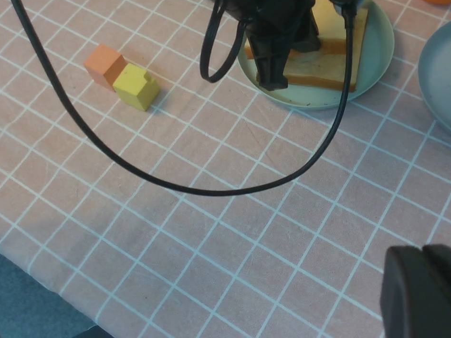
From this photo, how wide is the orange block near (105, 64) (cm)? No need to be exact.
About 4 centimeters.
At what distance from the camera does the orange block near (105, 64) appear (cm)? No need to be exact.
About 52 centimeters.
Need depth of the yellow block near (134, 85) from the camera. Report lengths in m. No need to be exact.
About 0.50 meters.
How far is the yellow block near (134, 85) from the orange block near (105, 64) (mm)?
About 50 millimeters.
